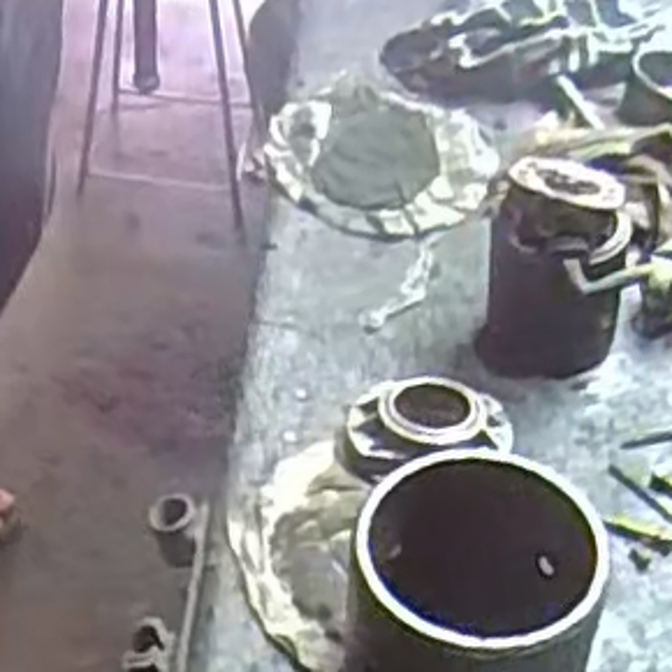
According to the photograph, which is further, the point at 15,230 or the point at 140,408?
the point at 140,408

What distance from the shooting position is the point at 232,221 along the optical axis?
2153 millimetres

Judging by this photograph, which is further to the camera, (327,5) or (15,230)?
(15,230)

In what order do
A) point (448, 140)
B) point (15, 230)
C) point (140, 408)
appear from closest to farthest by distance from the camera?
point (448, 140), point (15, 230), point (140, 408)

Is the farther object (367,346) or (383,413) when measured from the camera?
(367,346)

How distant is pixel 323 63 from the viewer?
1034 mm

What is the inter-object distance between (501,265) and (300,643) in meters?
0.276

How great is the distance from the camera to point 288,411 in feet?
2.554

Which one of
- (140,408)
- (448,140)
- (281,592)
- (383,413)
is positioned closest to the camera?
(281,592)

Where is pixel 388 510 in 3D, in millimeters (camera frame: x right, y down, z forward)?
(24, 79, 616)

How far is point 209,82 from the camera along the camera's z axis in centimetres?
230.6

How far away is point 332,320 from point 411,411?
0.118 metres

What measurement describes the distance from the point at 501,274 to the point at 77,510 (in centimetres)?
95.1

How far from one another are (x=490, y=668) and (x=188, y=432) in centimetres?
130.5

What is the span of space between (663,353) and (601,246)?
11.4 cm

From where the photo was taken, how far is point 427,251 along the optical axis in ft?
2.957

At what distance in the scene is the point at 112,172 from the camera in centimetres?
219.3

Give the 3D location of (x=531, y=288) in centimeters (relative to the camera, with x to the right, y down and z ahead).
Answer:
(11.3, -2.7, 79.0)

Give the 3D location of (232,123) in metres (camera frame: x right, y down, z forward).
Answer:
(-0.166, -0.341, 2.251)

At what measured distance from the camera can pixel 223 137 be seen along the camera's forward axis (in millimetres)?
2244

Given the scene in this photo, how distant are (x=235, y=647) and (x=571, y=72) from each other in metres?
0.537

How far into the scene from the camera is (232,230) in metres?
2.162

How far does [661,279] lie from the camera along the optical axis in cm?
74.9
